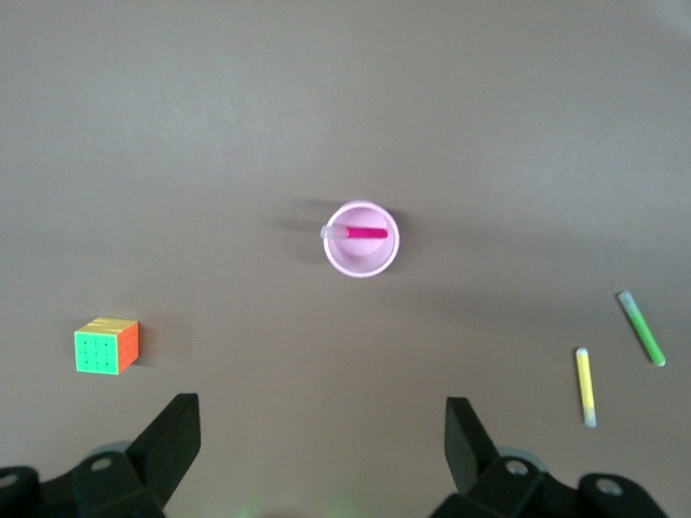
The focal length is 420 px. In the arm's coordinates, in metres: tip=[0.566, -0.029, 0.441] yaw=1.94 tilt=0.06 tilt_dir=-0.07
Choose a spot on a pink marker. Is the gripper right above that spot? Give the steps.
Pink marker: pixel (339, 231)
Where the gripper would land: (347, 273)
Gap right in the picture ≈ -0.009 m
Gap up in the picture ≈ 0.052 m
Picture right, in the arm's axes = (cos(yaw), sin(yaw)) = (cos(1.94), sin(1.94)) = (-0.361, 0.933)
Picture up, in the arm's axes = (-sin(yaw), cos(yaw)) = (-0.933, -0.361)
Move = gap right × picture right + gap up × picture up = -0.009 × (-0.361, 0.933) + 0.052 × (-0.933, -0.361) = (-0.045, -0.027) m
Target = tip + move = (0.566, -0.029) + (-0.045, -0.027) = (0.521, -0.056) m
Length of the move = √((-0.045)² + (-0.027)²) = 0.052 m
Lined up (within 0.02 m)? 0.052 ≥ 0.02, so no
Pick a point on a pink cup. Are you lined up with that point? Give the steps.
Pink cup: pixel (356, 258)
Where the gripper would land: (347, 273)
Gap right in the picture ≈ 0.010 m
Gap up in the picture ≈ 0.008 m
Picture right, in the arm's axes = (cos(yaw), sin(yaw)) = (cos(1.94), sin(1.94)) = (-0.361, 0.933)
Picture up, in the arm's axes = (-sin(yaw), cos(yaw)) = (-0.933, -0.361)
Move = gap right × picture right + gap up × picture up = 0.010 × (-0.361, 0.933) + 0.008 × (-0.933, -0.361) = (-0.011, 0.006) m
Target = tip + move = (0.566, -0.029) + (-0.011, 0.006) = (0.555, -0.023) m
Length of the move = √((-0.011)² + 0.006²) = 0.013 m
Lined up (within 0.02 m)? 0.013 < 0.02, so yes
